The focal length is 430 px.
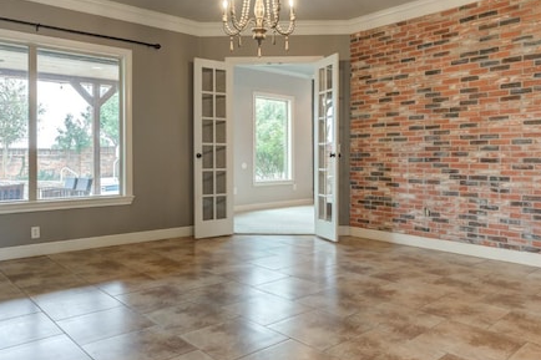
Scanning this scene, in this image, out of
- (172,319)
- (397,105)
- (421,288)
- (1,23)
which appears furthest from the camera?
(397,105)

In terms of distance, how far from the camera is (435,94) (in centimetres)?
486

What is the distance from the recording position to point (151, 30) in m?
5.33

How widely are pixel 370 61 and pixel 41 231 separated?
4.40 meters

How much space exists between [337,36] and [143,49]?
8.38 feet

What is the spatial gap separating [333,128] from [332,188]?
2.53 ft

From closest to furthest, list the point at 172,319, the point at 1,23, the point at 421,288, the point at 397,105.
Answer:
the point at 172,319 < the point at 421,288 < the point at 1,23 < the point at 397,105

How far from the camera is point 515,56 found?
13.8 feet

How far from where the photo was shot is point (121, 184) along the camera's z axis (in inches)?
206

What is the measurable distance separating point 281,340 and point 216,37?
4.40 meters

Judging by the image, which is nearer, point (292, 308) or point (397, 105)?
point (292, 308)

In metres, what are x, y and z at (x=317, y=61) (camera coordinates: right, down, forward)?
(0.62, -1.59, 5.61)

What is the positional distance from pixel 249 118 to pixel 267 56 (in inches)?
115

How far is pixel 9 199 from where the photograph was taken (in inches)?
175

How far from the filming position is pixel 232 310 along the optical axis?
3023mm

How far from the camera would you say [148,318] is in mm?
2873

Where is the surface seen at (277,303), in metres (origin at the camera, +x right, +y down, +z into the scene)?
(0.05, 0.90, 3.17)

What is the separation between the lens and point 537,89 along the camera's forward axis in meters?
4.09

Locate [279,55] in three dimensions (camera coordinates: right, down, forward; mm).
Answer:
(126, -1706, 5732)

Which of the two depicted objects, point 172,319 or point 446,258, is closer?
point 172,319

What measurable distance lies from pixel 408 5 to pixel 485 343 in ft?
13.0

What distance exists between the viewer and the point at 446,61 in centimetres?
475
